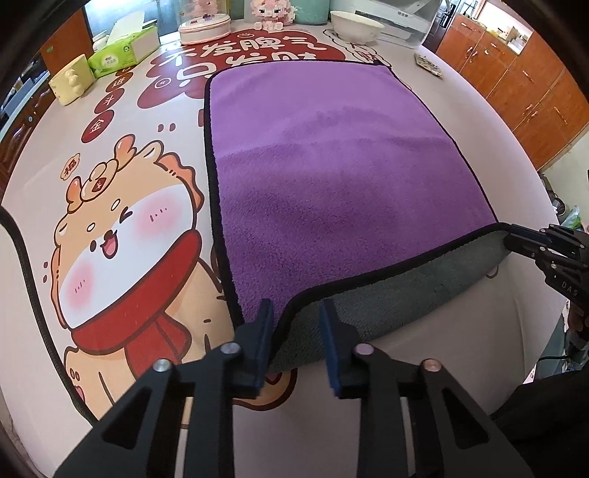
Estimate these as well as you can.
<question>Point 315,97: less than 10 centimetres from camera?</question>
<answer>No</answer>
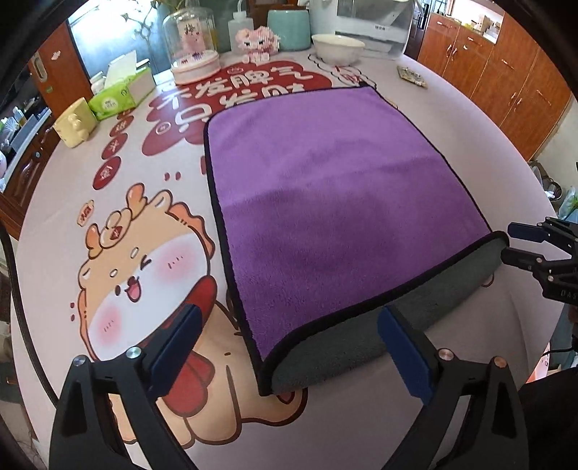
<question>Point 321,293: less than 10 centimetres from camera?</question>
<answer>No</answer>
